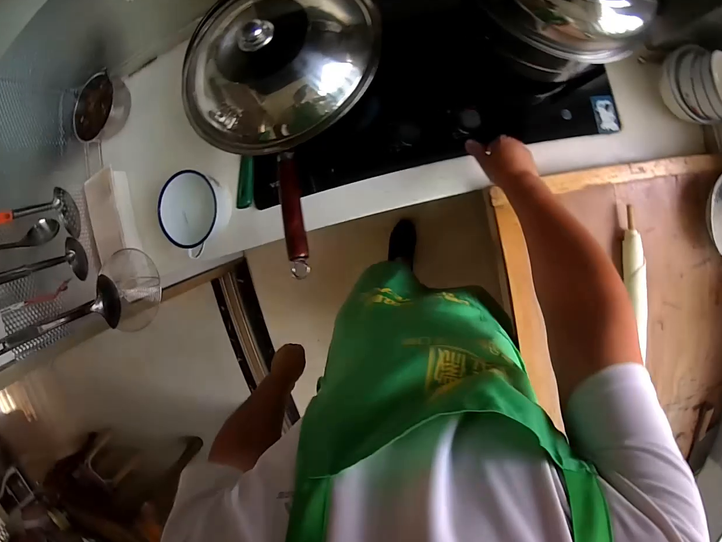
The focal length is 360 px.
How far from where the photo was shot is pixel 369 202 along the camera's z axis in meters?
0.683

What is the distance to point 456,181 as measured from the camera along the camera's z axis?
634mm

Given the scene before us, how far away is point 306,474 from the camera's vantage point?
0.740 feet

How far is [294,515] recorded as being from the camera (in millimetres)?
196

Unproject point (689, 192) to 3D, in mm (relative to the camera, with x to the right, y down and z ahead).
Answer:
(663, -168, 491)

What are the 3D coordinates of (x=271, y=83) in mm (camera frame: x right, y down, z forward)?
(-150, -295, 507)

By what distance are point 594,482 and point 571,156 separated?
0.599 m

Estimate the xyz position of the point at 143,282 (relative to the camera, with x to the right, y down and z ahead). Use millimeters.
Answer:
(-512, 25, 727)

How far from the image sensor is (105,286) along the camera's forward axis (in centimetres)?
58.7

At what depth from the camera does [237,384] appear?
168.0 centimetres

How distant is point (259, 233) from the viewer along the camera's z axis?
74.5 cm

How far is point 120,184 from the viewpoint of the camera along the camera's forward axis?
0.715 metres

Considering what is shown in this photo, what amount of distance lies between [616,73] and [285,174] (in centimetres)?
69.8

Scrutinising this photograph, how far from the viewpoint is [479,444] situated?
0.762 ft

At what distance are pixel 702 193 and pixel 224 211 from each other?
1.005 m

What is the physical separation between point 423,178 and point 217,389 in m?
1.588
